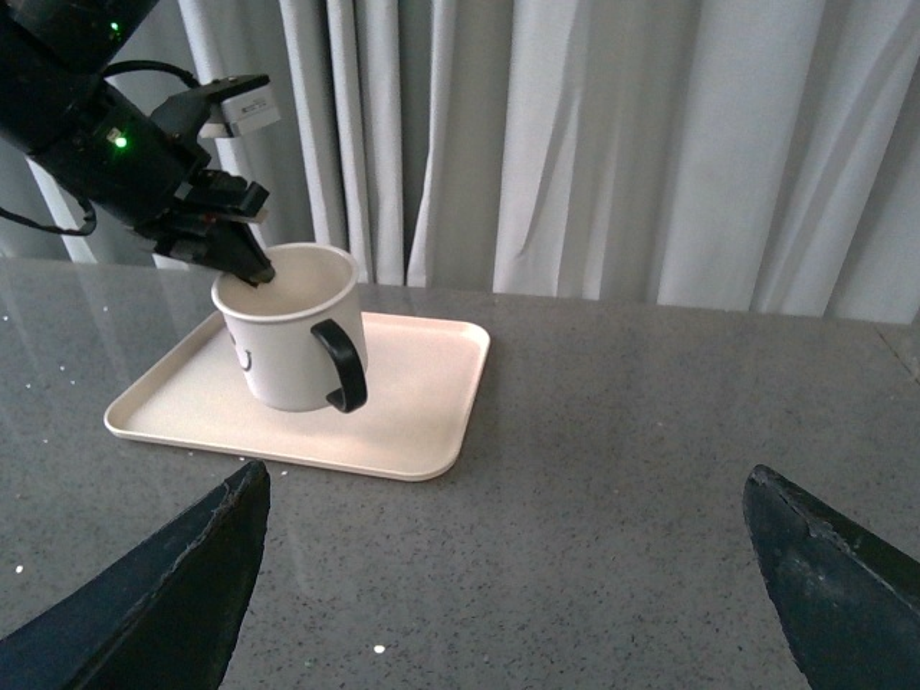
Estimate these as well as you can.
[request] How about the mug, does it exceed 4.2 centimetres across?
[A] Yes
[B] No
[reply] [A]
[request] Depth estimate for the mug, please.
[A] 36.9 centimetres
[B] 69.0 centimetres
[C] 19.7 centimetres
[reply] [A]
